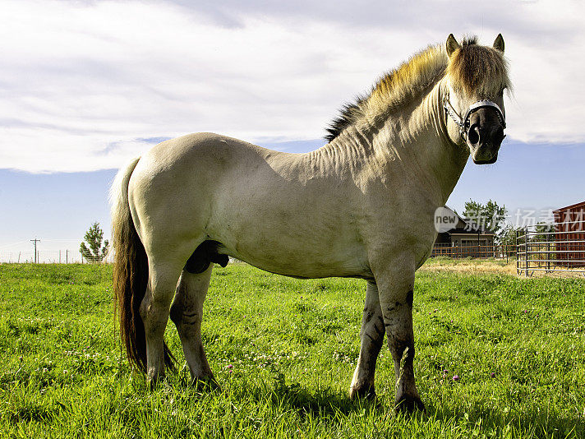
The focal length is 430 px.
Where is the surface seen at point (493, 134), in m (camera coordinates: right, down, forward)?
(1.44, -0.61, 3.09)

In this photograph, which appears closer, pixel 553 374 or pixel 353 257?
pixel 353 257

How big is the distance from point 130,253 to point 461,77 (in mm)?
3281

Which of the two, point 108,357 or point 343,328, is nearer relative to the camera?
point 108,357

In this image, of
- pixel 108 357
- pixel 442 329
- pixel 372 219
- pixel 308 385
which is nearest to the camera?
pixel 372 219

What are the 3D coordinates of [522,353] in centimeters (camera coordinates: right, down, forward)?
(269, 157, 504)

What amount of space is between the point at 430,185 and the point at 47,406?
3607 mm

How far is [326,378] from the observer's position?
4.35 meters

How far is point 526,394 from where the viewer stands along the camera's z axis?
4037 millimetres

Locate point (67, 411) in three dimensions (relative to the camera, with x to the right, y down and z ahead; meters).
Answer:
(-1.73, 1.48, 3.27)

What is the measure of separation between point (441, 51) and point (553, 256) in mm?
30028

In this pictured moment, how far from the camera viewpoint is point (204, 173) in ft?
12.5

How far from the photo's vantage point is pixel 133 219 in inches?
159

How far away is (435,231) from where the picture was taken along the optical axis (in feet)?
11.5

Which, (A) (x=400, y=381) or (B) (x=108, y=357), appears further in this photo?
(B) (x=108, y=357)

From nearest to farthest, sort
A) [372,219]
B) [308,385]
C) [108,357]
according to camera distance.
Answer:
[372,219], [308,385], [108,357]

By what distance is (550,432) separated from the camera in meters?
3.21

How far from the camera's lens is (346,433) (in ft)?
9.42

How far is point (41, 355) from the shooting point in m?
5.01

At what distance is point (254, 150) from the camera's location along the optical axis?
156 inches

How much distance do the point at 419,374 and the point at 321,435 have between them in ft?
6.72

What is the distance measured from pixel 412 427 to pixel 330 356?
220 centimetres

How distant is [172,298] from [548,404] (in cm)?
344
